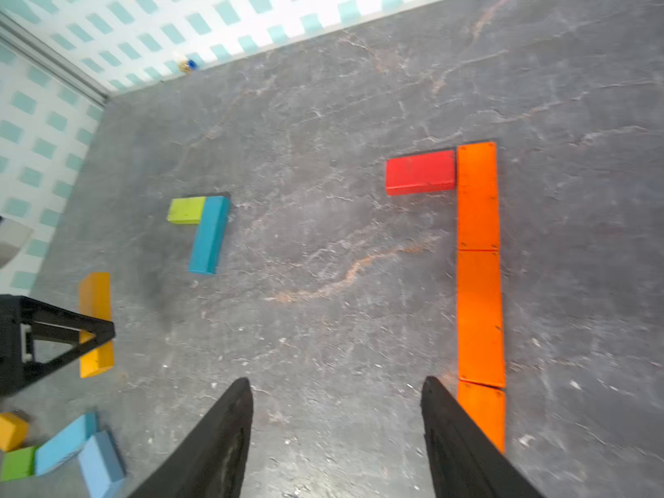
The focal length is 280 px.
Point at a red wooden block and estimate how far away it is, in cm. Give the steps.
Location: (419, 172)
Edges: (385, 176), (455, 169)
Apparent size = sqrt((455 - 385)^2 + (176 - 169)^2) = 70 px
True size: about 6.1 cm
Distance = focal length * true size / apparent size = 280 * 6.1 / 70 = 24.4 cm
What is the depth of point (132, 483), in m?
0.293
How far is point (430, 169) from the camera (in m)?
0.250
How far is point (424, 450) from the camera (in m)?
0.205
